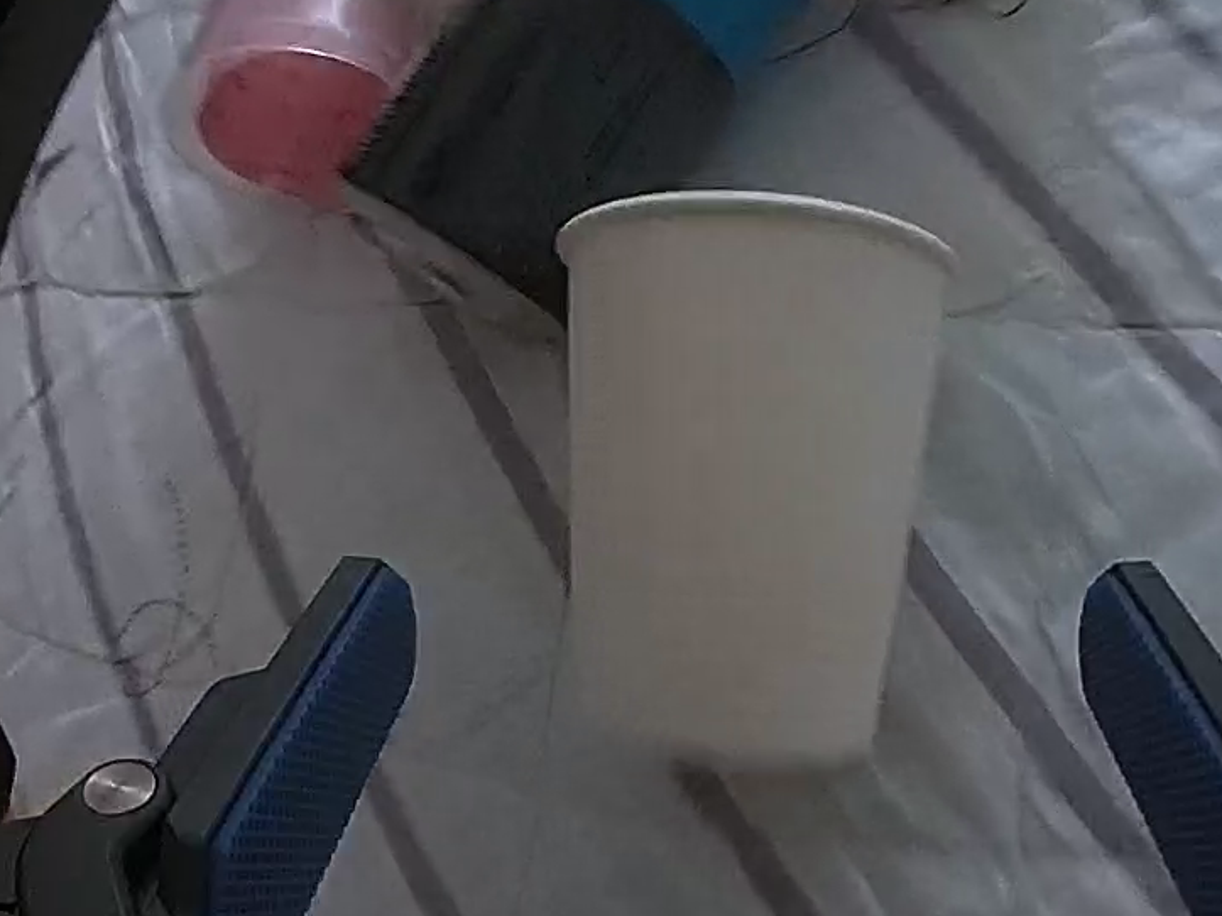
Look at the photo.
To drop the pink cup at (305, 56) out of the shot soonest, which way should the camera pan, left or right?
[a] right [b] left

[a] right

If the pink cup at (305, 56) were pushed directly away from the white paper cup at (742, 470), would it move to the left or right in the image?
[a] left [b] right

[a] left

